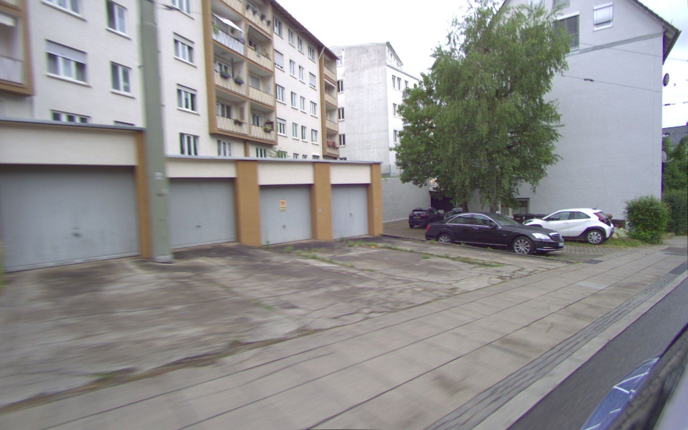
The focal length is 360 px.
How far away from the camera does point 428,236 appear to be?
1488 cm

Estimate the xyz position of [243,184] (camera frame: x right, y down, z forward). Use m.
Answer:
(-3.21, -0.87, 11.96)

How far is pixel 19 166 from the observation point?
7346mm

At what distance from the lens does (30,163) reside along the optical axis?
7493mm

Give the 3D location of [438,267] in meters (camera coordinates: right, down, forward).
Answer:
(2.32, 1.27, 8.34)

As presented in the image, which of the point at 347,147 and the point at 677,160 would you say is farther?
the point at 347,147

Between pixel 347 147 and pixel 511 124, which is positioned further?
pixel 347 147

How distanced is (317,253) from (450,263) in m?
3.79

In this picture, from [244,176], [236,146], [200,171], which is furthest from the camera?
[236,146]

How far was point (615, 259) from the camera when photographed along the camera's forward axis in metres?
10.4

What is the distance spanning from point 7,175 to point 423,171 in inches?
768

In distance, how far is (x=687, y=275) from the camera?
331 inches

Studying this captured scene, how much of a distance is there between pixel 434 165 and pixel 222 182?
607 inches

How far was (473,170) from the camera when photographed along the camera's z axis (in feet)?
61.9

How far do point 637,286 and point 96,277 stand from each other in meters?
10.2

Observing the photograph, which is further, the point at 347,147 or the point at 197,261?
the point at 347,147

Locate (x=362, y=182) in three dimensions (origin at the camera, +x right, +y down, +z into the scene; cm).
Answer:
(102, -122, 1597)

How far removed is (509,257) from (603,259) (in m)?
2.87

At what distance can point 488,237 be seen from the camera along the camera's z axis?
12773mm

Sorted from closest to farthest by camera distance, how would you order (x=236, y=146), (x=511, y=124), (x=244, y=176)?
(x=244, y=176), (x=511, y=124), (x=236, y=146)

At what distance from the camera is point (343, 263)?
8.68m

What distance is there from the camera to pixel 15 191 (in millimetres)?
7287

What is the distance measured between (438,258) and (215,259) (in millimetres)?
5745
